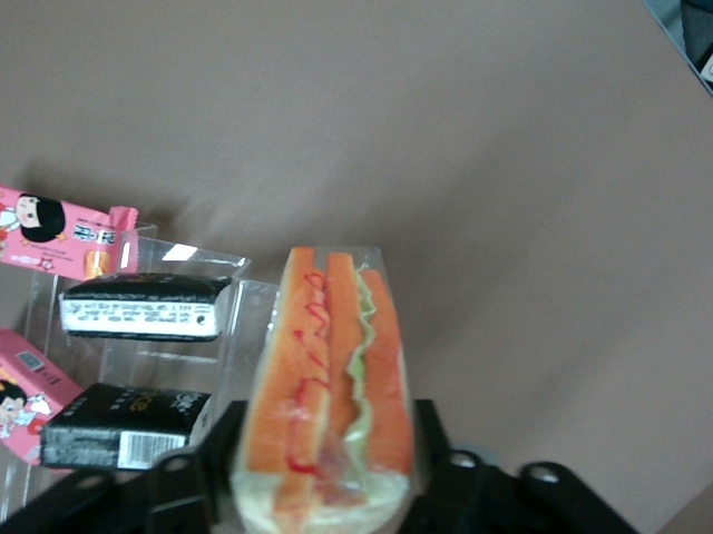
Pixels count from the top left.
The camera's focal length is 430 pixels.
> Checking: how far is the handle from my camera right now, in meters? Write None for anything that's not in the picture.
None
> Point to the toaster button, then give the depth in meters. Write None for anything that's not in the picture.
None
> At which pixel can you see a sandwich, and how far away, in meters? Write None for anything that's not in the picture.
329,366, 0.142 metres
